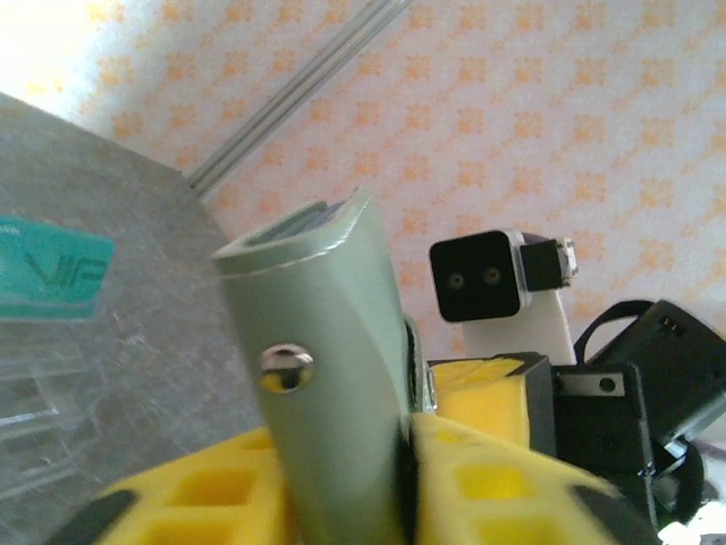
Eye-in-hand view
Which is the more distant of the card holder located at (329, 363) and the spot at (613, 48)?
The spot at (613, 48) sits farther back.
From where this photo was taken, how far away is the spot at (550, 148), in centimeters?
Somewhere near 71.3 centimeters.
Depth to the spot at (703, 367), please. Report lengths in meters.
Roughly 0.216 meters from the viewpoint.
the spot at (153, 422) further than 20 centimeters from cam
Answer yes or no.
yes
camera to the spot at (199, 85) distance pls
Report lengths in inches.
28.3 inches or so.
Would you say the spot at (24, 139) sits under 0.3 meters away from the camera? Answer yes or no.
no
